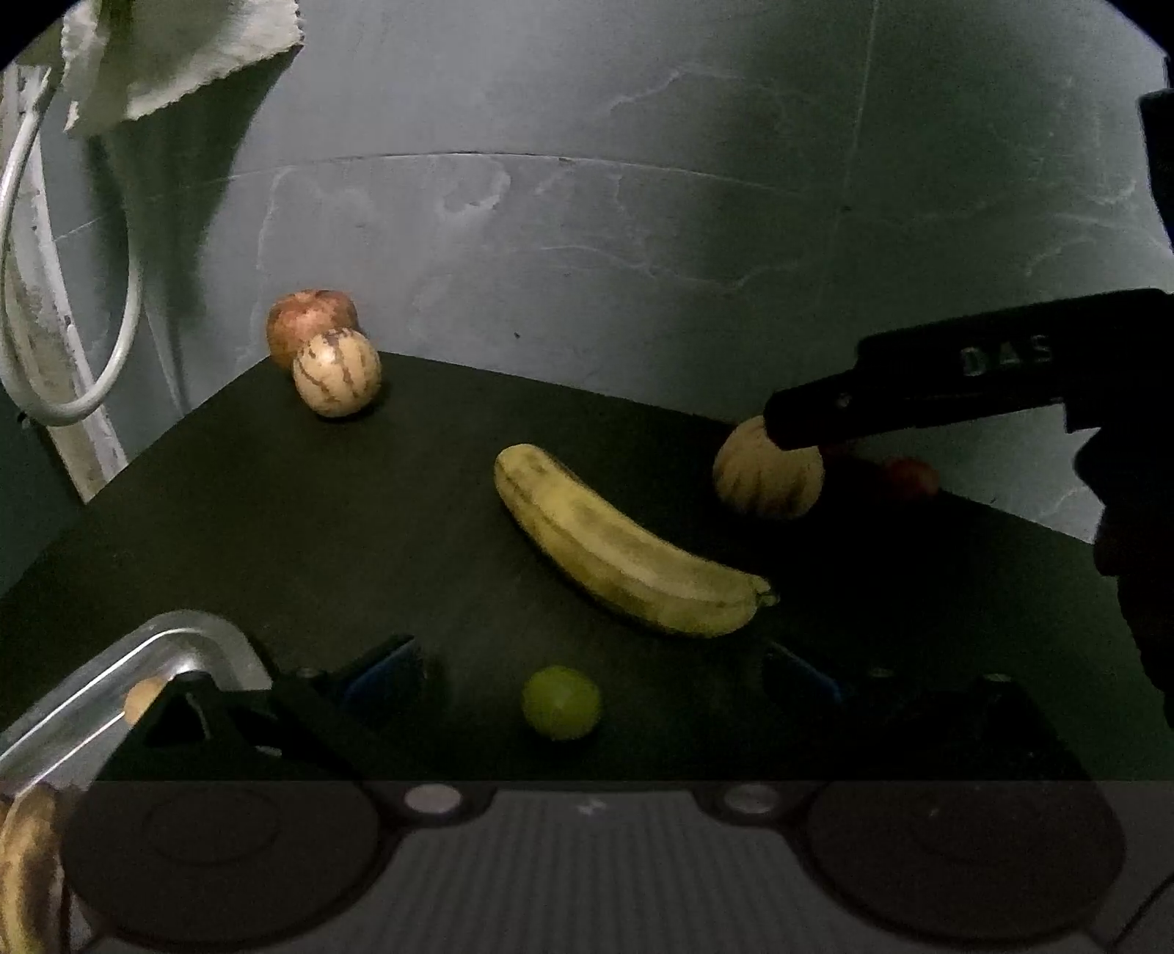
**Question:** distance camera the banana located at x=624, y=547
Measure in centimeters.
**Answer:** Close to 19.7 cm.

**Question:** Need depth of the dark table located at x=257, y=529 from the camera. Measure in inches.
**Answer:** The camera is 9.0 in from the dark table located at x=257, y=529.

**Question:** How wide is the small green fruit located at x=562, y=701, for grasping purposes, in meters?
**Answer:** That'd be about 0.026 m.

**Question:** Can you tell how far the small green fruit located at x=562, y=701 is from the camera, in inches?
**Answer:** Its depth is about 6.4 in.

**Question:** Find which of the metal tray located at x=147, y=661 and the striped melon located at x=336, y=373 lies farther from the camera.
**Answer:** That's the striped melon.

